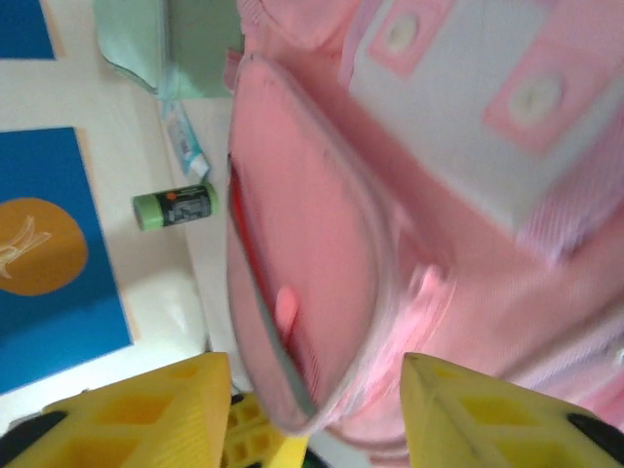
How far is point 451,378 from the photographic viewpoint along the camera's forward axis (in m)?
0.077

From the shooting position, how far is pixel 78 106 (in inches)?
25.95

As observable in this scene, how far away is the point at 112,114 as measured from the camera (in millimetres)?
691

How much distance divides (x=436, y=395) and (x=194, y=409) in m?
0.044

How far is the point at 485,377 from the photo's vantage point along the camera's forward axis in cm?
7.7

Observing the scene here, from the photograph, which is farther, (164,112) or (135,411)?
(164,112)

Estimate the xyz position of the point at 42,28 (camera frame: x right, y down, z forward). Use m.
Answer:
(-0.438, -0.336, 0.621)

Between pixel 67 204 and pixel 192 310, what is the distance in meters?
0.312

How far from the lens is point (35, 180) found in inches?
24.78

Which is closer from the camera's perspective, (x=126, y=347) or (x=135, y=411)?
(x=135, y=411)

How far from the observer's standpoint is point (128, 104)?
0.705 metres

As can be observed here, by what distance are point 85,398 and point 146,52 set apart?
15.67 inches

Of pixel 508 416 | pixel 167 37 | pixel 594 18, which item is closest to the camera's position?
pixel 508 416

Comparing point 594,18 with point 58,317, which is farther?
point 58,317

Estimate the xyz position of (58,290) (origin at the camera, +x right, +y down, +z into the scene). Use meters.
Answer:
(-0.437, 0.097, 0.659)

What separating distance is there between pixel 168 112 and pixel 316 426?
0.573 metres

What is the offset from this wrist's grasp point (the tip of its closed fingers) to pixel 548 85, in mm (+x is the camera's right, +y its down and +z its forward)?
(77, -82, 31)

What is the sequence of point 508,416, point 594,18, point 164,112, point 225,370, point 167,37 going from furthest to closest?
point 164,112, point 167,37, point 594,18, point 225,370, point 508,416

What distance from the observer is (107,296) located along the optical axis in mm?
707

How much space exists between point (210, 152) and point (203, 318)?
422 mm

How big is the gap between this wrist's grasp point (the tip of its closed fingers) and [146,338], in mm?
757

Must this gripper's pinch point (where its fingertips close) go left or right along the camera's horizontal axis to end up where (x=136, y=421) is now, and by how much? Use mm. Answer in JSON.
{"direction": "left", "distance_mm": 34}

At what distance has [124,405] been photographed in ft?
0.234

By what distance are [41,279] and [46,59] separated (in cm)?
36.6

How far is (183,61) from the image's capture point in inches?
14.55

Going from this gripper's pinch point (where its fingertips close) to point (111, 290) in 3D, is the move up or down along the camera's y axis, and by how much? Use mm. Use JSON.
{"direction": "down", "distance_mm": 71}

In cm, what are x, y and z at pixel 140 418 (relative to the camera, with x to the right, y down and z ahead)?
(-3.2, 3.5, 7.3)
